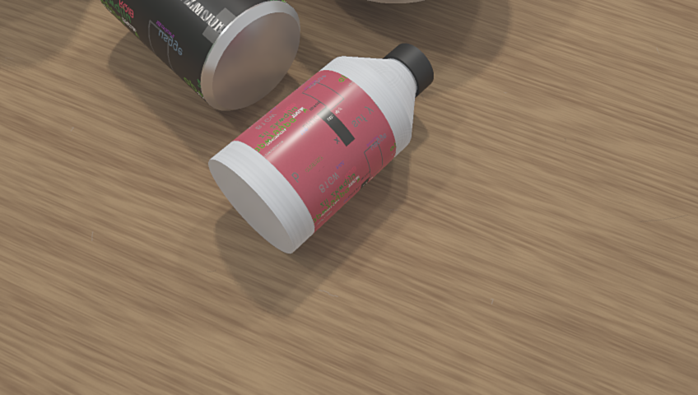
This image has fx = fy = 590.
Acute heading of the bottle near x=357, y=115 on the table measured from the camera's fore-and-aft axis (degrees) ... 40°
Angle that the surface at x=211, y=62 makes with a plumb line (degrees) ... 26°
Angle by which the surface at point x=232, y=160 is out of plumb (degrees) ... 68°
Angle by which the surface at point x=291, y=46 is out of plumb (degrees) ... 0°
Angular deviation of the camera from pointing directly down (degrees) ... 27°
